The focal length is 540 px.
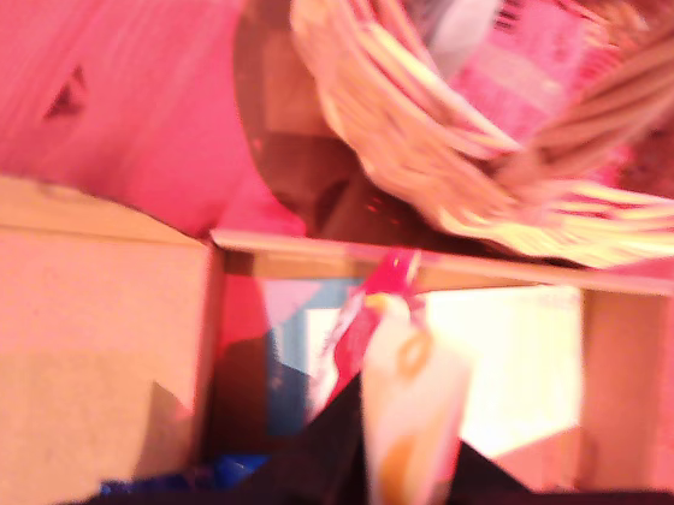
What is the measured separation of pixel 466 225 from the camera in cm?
21.2

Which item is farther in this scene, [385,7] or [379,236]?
[379,236]

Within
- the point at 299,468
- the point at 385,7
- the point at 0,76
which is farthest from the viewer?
the point at 0,76

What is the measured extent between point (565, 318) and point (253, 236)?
0.601 feet

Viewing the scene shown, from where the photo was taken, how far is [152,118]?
27.1cm

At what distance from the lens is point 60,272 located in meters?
0.205

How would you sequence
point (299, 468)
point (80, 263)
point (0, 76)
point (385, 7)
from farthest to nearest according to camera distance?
point (0, 76) → point (80, 263) → point (385, 7) → point (299, 468)

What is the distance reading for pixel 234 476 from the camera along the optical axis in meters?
0.208

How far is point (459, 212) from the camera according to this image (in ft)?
0.670

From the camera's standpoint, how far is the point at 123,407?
0.681 ft

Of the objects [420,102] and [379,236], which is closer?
[420,102]

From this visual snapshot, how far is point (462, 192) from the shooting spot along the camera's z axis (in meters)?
0.187

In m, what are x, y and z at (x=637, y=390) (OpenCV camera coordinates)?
(0.143, 0.066, 0.254)

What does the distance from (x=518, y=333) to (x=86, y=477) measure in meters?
0.214

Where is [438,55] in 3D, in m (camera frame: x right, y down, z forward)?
(0.034, -0.065, 0.181)

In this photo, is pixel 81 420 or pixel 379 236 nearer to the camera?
pixel 81 420

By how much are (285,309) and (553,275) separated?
12.9 cm

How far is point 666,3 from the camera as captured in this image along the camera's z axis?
25.2 centimetres

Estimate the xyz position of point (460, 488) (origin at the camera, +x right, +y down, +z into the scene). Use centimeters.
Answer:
(1.8, 3.4, 7.7)

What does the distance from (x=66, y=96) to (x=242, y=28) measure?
90 mm

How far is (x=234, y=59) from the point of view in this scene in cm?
27.7

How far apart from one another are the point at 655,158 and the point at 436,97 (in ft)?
0.547

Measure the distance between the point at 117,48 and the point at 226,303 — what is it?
13.3 centimetres
